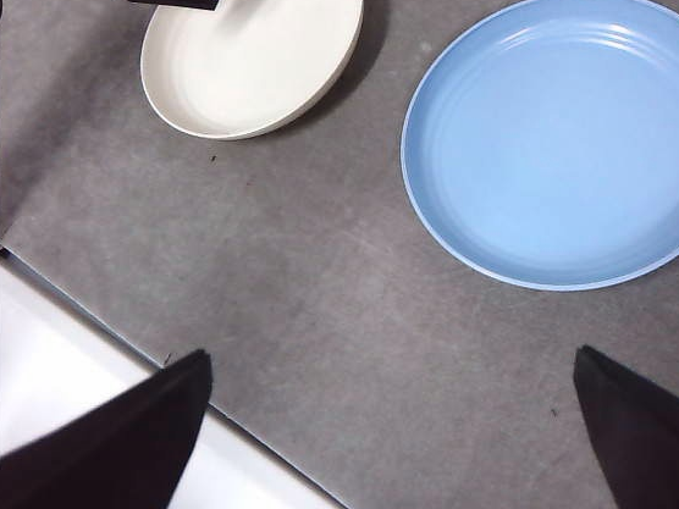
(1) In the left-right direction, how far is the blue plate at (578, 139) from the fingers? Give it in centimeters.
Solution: right by 11.8
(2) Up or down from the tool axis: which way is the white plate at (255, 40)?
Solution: up
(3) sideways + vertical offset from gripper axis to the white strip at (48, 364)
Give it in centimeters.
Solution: left by 26.5 and down by 17.5
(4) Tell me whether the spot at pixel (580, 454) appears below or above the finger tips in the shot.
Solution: below
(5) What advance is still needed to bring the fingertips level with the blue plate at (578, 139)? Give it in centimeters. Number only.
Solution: 24.7
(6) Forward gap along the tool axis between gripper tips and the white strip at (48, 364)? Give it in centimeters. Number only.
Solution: 25.6
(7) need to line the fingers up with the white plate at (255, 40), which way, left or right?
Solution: left
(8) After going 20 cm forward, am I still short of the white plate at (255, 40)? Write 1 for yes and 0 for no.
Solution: 1
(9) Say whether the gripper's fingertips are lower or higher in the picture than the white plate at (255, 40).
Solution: lower
